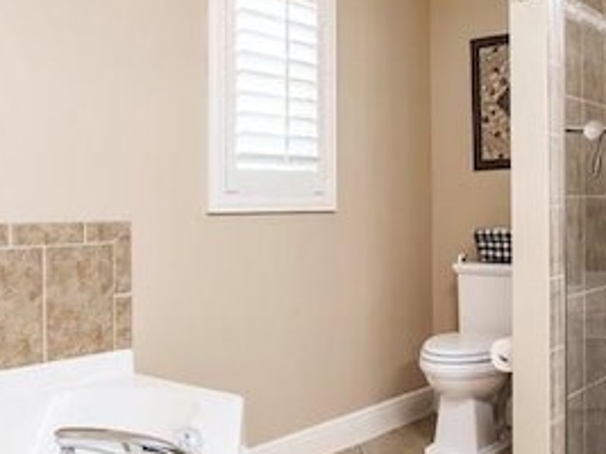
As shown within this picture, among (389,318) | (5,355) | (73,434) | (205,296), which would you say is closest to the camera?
(73,434)

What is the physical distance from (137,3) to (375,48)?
1238mm

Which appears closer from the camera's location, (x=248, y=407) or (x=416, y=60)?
(x=248, y=407)

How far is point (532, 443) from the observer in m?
2.41

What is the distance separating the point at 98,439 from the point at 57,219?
1006 millimetres

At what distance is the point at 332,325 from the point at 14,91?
158 cm

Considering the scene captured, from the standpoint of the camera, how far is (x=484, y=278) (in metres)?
3.17

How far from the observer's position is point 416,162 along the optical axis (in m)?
3.56

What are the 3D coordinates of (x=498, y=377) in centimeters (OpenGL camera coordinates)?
(78, -60, -290)

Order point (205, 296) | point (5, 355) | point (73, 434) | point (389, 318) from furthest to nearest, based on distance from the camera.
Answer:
point (389, 318)
point (205, 296)
point (5, 355)
point (73, 434)

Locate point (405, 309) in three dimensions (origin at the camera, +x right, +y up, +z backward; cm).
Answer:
(50, -39, -350)

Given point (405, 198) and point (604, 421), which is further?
point (405, 198)

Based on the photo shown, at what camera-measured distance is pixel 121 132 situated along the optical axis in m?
2.39

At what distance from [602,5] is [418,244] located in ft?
5.06

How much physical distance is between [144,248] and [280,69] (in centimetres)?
90

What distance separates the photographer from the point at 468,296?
3222 millimetres

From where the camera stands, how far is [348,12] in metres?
3.17

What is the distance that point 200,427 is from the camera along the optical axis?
1.78m

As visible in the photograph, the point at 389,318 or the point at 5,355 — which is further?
the point at 389,318

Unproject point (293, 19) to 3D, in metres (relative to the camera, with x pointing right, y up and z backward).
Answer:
(-0.03, 0.82, -2.91)

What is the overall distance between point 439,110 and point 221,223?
1.45 m

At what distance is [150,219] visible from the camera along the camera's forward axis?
2.47 m

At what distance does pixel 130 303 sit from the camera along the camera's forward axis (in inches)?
94.2
